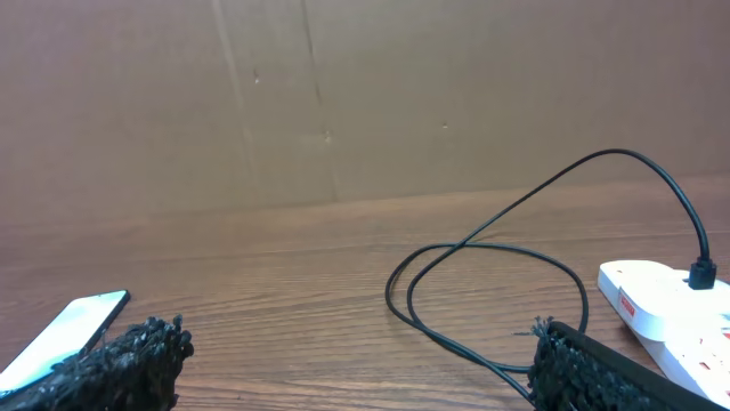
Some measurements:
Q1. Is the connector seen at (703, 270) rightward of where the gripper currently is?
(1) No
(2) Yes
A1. 2

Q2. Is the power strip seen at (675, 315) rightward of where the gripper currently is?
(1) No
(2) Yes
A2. 2

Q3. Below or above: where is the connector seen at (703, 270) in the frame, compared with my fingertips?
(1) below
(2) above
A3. 2

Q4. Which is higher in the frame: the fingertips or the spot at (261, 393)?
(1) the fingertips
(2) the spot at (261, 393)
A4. 1

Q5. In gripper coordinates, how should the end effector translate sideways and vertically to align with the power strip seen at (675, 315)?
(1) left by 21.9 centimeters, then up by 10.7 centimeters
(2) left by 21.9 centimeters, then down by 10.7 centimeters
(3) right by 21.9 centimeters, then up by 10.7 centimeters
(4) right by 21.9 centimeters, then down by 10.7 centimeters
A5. 4

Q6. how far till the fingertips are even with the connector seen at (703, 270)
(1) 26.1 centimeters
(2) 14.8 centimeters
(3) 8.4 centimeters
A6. 2

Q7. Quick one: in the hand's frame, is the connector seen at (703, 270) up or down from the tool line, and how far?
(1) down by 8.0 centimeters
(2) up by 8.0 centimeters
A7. 1

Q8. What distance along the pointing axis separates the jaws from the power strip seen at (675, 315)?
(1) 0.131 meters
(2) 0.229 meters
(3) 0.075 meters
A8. 1

